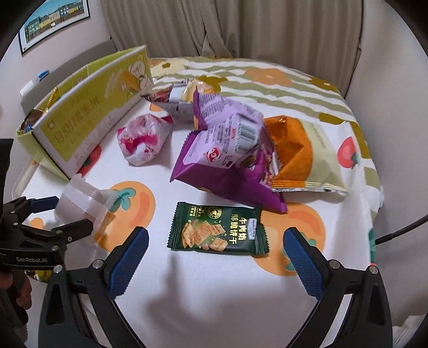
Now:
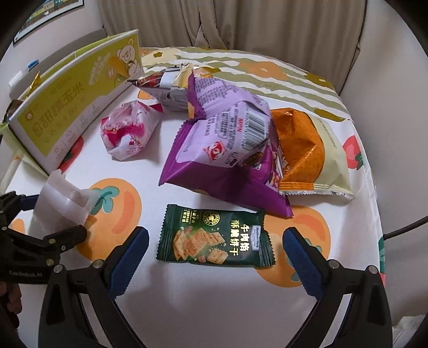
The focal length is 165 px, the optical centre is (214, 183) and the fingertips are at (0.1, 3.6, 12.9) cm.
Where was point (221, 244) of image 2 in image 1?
[222, 234]
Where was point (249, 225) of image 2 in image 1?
[246, 218]
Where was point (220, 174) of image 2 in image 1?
[219, 174]
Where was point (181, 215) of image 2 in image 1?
[189, 211]
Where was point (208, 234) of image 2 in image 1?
[211, 226]
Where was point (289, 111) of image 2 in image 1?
[283, 118]
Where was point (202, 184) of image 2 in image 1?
[203, 182]
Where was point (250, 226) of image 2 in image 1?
[247, 219]
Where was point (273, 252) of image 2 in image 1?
[267, 242]
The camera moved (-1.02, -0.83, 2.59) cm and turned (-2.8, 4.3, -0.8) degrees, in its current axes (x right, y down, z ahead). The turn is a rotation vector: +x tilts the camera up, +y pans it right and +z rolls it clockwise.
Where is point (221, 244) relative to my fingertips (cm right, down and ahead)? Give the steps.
In image 1: (222, 234)
Lens distortion: small
With the camera's turn undone = (222, 234) rotated by (2.8, -4.3, 0.8) degrees = (209, 225)
Disparity in y = 225 - 244 = -19 px
Pixels from centre = 225 - 183 = 42 px
Depth = (focal length × move down - pixels from centre × move ahead) / disparity = (165 × (-0.83) - 42 × 2.59) / (-19) = (-136.95 - 108.78) / (-19) = -245.73 / (-19) = 12.9 cm
Right of the camera ≈ 0.5 cm
Down from the camera ≈ 5.0 cm
From the fingertips = (right, down, depth) - fingertips = (0.5, 5.0, 12.9) - (0.1, 3.6, 12.9) = (0.4, 1.4, 0.0) cm
If I closed now, would that point be between the fingertips? maybe
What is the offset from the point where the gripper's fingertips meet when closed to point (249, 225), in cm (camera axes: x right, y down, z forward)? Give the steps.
In image 1: (246, 218)
Lens distortion: too large to triangulate
Depth by eye ≈ 13.3 cm
Right of the camera ≈ 2.9 cm
Down from the camera ≈ 3.6 cm
From the fingertips = (right, down, depth) - fingertips = (2.9, 3.6, 13.3) - (0.1, 3.6, 12.9) = (2.8, 0.0, 0.4) cm
If I closed now, would that point be between the fingertips? maybe
